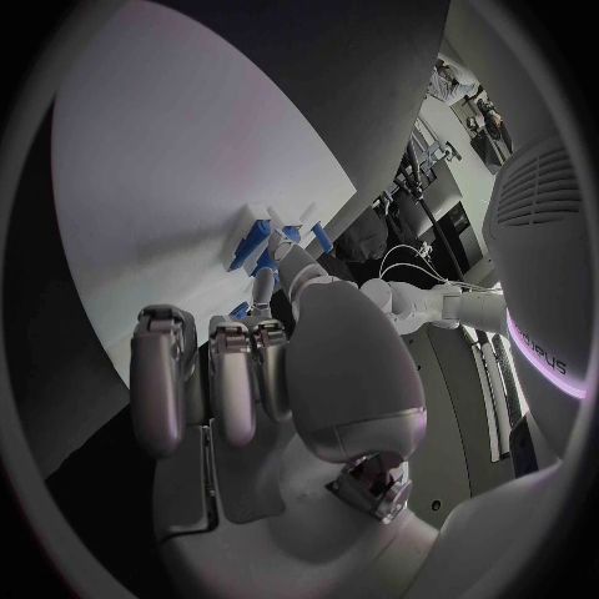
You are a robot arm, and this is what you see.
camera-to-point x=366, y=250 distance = 1478 mm
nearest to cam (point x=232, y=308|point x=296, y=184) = Point x=296, y=184
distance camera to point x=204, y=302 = 186 mm
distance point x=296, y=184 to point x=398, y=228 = 2811 mm
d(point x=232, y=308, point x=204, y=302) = 129 mm
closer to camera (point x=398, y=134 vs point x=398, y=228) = Point x=398, y=134
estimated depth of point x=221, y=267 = 160 mm
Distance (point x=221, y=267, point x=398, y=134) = 327 mm
